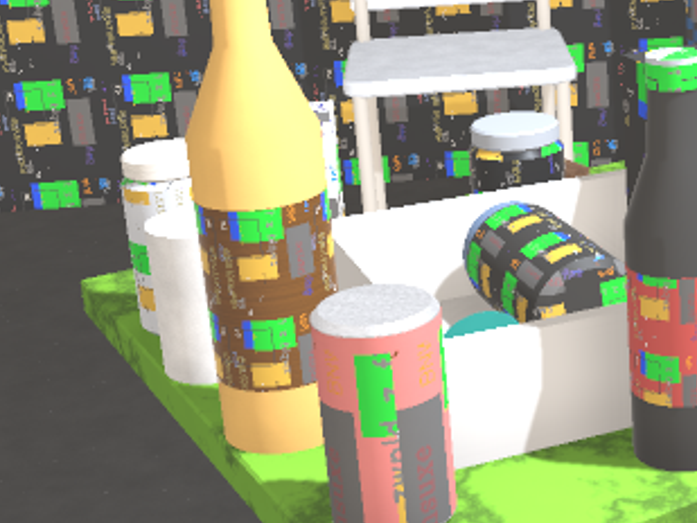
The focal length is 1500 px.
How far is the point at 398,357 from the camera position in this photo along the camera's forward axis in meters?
0.751

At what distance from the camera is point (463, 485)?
838mm

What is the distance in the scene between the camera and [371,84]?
2797 mm

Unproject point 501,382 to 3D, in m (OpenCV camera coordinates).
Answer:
(0.086, 0.068, 0.848)

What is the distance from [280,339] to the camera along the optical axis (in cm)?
87.9

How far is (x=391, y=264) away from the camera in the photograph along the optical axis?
1.081m

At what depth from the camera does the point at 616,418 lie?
2.872 feet

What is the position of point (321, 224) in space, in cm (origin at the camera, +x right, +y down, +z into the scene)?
(-1.5, -2.1, 87.7)

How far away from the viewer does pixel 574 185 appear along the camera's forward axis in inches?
43.30

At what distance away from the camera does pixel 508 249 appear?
38.89 inches

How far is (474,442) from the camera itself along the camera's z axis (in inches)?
33.67
